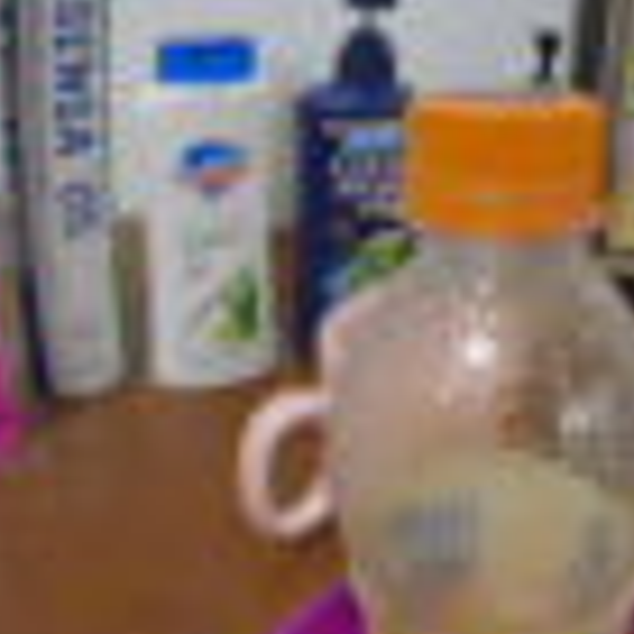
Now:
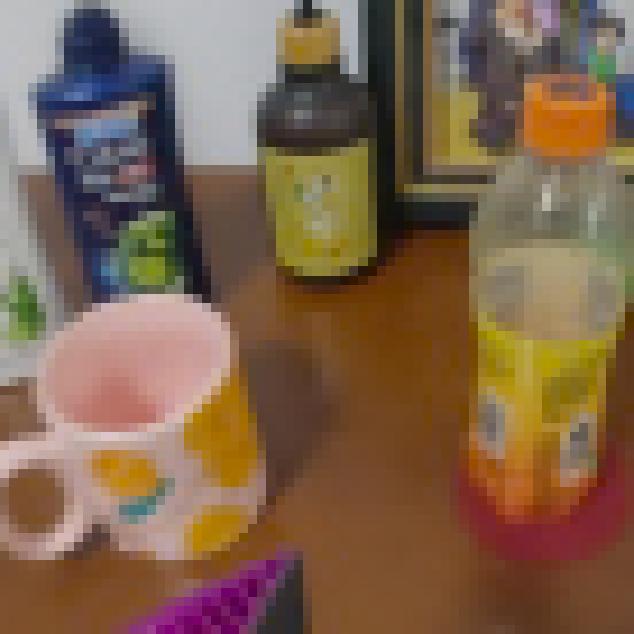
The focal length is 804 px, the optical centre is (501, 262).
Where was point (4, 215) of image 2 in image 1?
[251, 207]
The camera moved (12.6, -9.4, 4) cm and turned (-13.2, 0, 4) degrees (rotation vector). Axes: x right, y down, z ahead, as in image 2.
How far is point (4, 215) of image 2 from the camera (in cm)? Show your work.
In image 1: (251, 207)
Lens distortion: too large to triangulate
Depth by eye: about 37.8 cm
